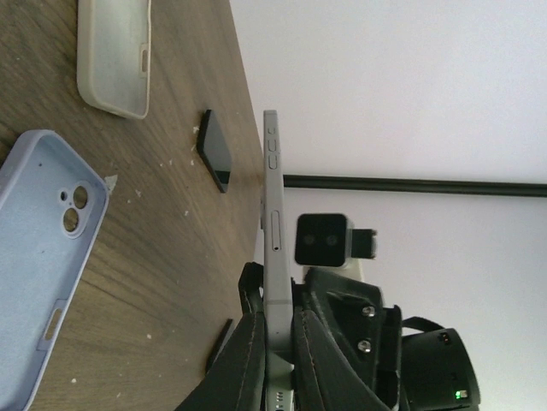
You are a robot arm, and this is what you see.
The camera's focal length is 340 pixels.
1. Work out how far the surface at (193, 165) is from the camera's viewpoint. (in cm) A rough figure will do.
44
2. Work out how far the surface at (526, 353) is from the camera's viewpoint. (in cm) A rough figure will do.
76
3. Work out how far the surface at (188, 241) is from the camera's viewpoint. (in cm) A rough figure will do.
44
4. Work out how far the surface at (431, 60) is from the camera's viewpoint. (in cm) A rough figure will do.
63
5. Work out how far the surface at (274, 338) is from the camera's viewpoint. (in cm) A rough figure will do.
8
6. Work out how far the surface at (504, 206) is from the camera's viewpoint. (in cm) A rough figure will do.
94
